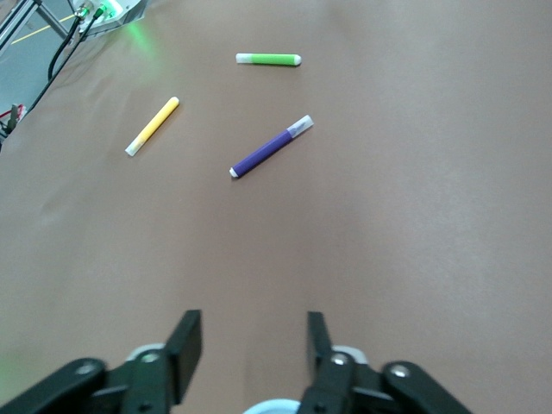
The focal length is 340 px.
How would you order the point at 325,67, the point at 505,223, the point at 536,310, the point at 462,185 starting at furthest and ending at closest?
the point at 325,67 → the point at 462,185 → the point at 505,223 → the point at 536,310

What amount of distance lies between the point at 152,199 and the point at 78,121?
368mm

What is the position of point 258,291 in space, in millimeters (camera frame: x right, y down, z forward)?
(-22, 91, 363)

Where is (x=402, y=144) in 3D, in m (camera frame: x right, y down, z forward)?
(0.147, -0.076, 0.394)

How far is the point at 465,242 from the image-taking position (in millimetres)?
313

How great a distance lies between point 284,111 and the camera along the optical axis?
49.5 cm

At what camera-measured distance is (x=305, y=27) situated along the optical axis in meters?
0.59

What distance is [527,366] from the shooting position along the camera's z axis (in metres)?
0.25

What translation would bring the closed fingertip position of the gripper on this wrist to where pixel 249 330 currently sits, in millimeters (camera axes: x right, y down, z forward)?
(-19, 67, 181)

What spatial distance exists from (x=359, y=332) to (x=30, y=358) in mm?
422

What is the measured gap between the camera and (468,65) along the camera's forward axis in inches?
16.44

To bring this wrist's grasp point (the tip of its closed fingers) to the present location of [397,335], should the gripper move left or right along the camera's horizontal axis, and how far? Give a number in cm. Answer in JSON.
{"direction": "right", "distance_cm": 11.6}

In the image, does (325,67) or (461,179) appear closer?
(461,179)

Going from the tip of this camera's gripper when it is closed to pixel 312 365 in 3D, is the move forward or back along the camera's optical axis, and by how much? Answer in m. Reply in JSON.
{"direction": "back", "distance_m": 0.031}

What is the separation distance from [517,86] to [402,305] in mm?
289

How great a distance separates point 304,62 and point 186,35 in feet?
1.14

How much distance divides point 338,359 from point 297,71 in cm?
50.1

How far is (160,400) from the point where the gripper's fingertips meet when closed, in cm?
7.9

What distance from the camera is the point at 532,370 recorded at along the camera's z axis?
250 mm

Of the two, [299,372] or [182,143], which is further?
[182,143]

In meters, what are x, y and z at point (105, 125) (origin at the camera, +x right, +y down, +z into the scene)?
(-0.345, -0.166, 0.664)

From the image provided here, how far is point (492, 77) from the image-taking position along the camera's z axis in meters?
0.40

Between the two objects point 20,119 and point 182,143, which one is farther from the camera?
point 20,119

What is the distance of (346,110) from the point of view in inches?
17.80

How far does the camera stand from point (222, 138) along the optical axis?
51.4 centimetres

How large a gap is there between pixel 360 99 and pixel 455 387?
349 millimetres

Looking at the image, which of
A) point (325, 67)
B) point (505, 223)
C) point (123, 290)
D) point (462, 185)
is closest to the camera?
point (505, 223)
